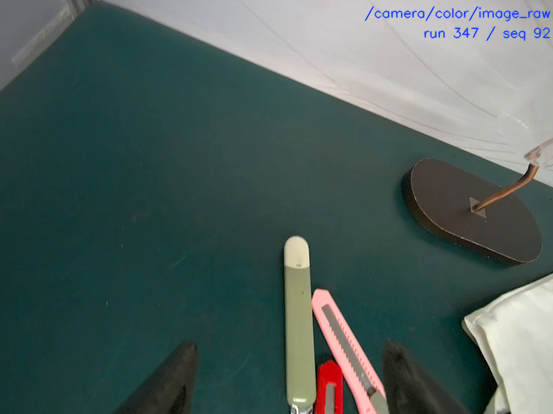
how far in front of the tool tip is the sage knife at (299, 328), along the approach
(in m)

0.11 m

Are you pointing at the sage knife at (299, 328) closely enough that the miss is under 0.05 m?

No

